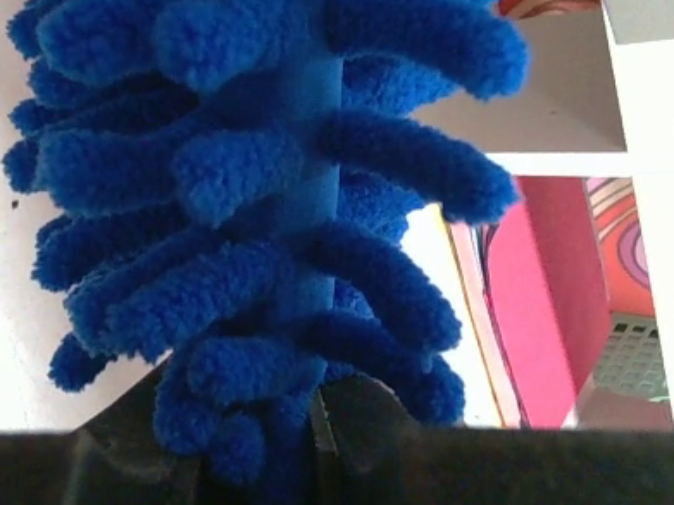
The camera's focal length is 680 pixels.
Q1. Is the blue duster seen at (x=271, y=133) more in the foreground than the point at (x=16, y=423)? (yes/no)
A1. Yes

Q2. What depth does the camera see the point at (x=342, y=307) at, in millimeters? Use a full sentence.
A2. The range from the camera to the point at (x=342, y=307) is 105 mm.

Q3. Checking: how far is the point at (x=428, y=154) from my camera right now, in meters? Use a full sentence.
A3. The distance between the lens and the point at (x=428, y=154) is 0.077 m.

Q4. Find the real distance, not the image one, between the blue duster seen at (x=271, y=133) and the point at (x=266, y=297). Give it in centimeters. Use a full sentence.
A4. The straight-line distance between the blue duster seen at (x=271, y=133) and the point at (x=266, y=297) is 2.2 cm.

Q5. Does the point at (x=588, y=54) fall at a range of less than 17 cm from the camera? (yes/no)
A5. No

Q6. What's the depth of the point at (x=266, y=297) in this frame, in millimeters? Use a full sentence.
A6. In this image, the depth of the point at (x=266, y=297) is roughly 88 mm.

